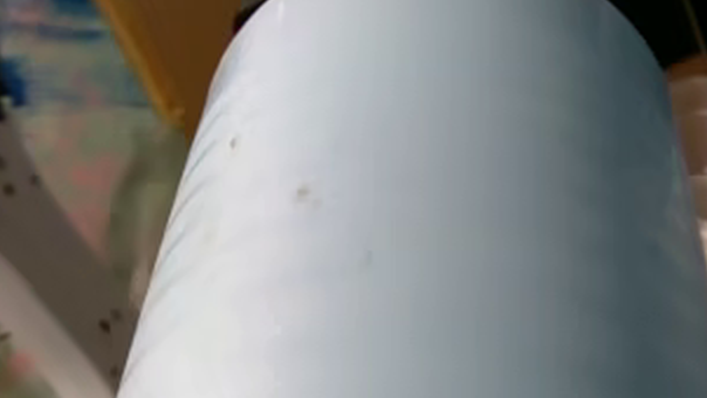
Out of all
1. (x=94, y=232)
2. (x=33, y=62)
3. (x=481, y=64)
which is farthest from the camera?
(x=94, y=232)

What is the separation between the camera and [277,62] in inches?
3.90

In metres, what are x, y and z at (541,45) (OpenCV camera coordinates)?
(0.023, -0.019, 0.094)

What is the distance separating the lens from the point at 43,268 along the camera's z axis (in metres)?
0.41

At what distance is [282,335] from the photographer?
0.232 ft

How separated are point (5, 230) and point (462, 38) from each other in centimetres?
35.4

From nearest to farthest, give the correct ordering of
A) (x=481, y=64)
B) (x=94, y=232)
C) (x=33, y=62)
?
(x=481, y=64)
(x=33, y=62)
(x=94, y=232)

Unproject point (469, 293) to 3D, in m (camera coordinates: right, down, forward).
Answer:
(0.011, 0.009, 0.070)

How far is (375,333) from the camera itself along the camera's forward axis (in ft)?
0.22

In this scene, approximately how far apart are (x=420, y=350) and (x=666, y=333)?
29mm

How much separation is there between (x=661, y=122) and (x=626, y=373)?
0.04 m

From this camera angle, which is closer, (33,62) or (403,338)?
(403,338)

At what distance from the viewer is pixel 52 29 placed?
95.7 centimetres

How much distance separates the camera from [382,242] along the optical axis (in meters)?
0.07

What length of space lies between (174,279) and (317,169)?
0.02 m

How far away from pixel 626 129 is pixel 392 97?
30 millimetres

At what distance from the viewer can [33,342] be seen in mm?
417

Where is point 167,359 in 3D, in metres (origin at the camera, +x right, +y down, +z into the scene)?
(-0.019, 0.017, 0.079)

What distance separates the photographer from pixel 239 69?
106 millimetres

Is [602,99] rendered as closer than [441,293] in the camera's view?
No

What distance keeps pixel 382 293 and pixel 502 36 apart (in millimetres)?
39

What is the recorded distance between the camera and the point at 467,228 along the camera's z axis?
0.246ft

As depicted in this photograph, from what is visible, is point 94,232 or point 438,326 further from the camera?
point 94,232
